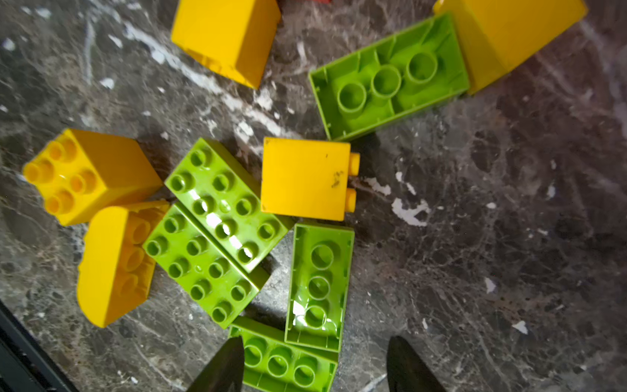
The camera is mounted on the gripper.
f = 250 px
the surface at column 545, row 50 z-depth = 12.4 centimetres
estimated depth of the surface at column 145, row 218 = 14.1 centimetres
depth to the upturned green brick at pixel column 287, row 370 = 14.3 centimetres
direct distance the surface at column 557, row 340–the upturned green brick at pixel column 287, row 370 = 15.0 centimetres
